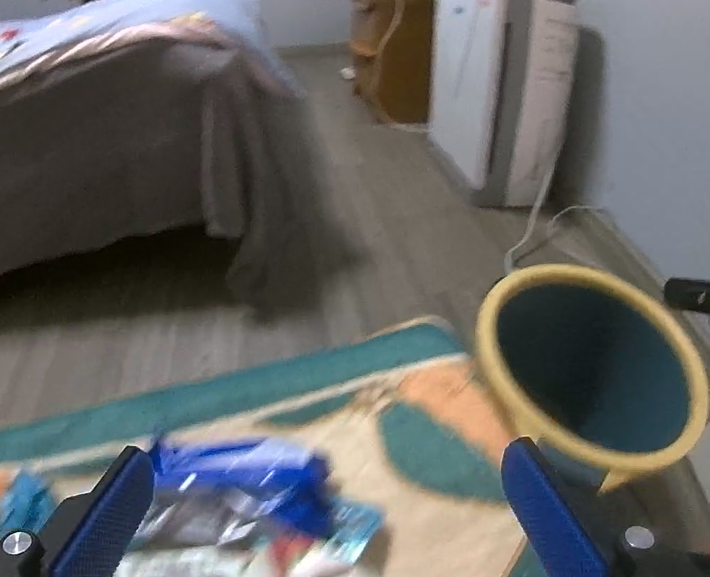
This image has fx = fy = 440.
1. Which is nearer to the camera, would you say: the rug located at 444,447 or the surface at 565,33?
I'd say the rug located at 444,447.
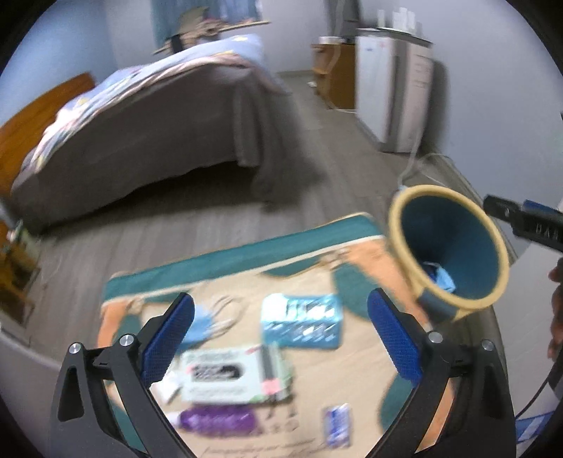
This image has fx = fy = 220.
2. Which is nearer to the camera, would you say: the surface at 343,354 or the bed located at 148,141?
I'd say the surface at 343,354.
